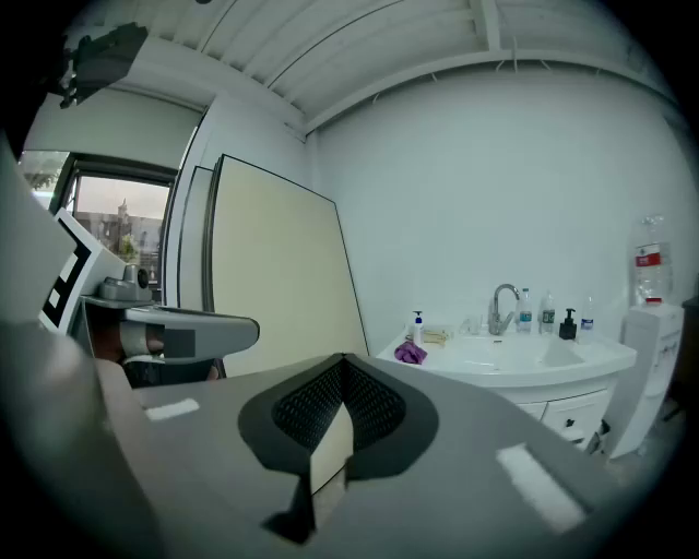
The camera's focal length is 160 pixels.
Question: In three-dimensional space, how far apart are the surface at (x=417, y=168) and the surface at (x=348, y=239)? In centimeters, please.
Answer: roughly 70.4 cm

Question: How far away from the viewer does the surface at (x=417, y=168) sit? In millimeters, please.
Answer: roughly 942 mm

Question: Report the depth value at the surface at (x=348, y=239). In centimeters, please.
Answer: roughly 124.6 cm

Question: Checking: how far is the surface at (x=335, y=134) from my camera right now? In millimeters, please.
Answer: roughly 1306 mm

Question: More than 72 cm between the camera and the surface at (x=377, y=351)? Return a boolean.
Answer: true

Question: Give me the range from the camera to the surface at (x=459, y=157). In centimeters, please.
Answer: roughly 79.4 cm

